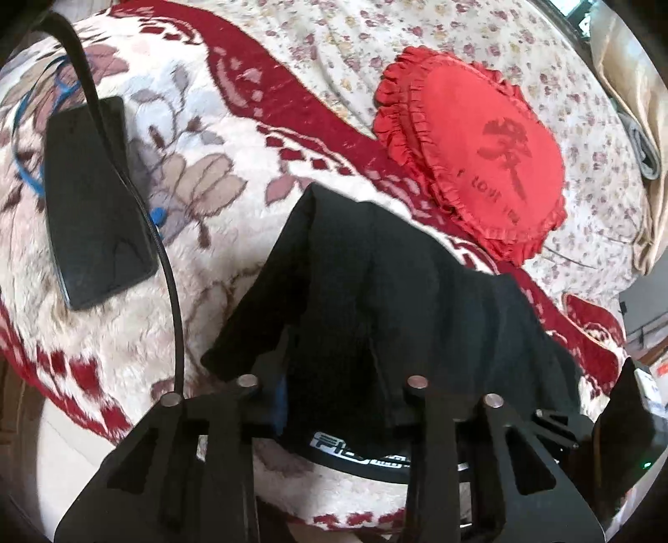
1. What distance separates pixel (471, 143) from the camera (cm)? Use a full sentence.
From the lens, pixel (471, 143) is about 28.3cm away.
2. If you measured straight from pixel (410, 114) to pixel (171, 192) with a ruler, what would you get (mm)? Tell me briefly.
Straight-line distance, pixel (410, 114) to pixel (171, 192): 314mm.
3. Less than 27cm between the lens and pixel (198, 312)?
yes
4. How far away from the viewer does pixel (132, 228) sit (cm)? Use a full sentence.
The estimated depth of pixel (132, 228) from the camera is 13.3cm.
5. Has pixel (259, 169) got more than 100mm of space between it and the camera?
yes
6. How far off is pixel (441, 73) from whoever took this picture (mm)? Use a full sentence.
In this image, the depth of pixel (441, 73) is roughly 279mm.
